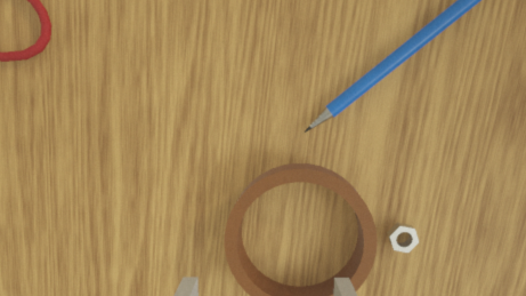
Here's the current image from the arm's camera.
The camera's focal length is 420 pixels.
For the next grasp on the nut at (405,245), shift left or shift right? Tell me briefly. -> Right, judging by the image.
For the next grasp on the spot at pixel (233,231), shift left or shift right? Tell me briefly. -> Left, that's it.
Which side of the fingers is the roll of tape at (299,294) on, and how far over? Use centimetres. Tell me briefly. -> Something like 2.1 centimetres to the right.
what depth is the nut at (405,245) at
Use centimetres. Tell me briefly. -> 26.6 centimetres from the camera.
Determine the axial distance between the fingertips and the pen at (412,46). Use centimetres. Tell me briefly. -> Approx. 9.2 centimetres.
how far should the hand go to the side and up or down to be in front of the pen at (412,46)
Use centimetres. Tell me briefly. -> 8.2 centimetres to the right and 10.5 centimetres up to line up with the pen at (412,46).
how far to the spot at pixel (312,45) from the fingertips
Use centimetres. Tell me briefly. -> It measures 15.1 centimetres.
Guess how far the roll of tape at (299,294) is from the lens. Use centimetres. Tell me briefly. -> It's about 27.1 centimetres away.
